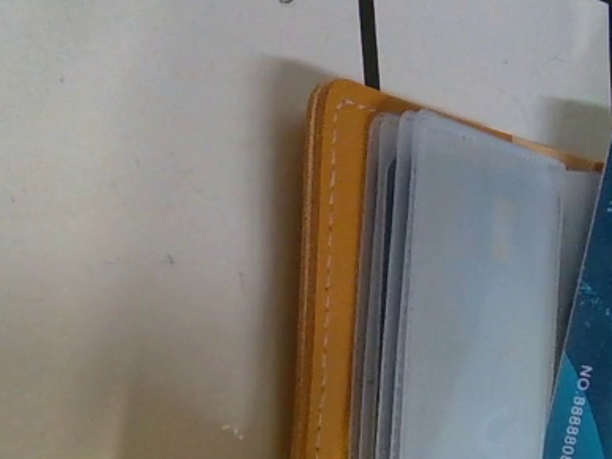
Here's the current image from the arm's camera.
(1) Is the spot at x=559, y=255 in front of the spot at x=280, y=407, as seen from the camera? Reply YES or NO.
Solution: NO
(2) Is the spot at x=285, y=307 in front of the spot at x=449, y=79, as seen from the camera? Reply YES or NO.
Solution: YES
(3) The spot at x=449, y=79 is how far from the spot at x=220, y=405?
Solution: 7.8 centimeters
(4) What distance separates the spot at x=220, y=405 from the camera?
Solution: 8.8 centimeters
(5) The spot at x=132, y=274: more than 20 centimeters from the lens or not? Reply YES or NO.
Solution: NO
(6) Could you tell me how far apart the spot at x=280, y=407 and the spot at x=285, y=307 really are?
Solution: 1.6 centimeters
